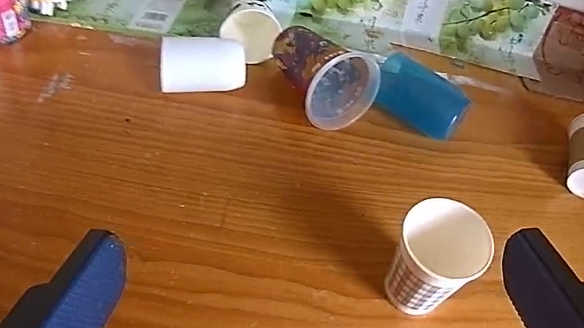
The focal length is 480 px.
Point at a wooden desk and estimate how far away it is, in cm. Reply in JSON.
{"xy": [184, 250], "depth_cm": 38.7}
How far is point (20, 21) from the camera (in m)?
0.556
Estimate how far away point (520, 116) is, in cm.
58.3
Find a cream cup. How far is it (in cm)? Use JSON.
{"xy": [248, 29], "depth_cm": 55.7}
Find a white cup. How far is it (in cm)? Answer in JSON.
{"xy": [203, 64], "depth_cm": 50.4}
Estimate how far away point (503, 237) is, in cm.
43.8
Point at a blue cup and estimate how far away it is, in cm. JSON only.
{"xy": [422, 103], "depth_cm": 50.9}
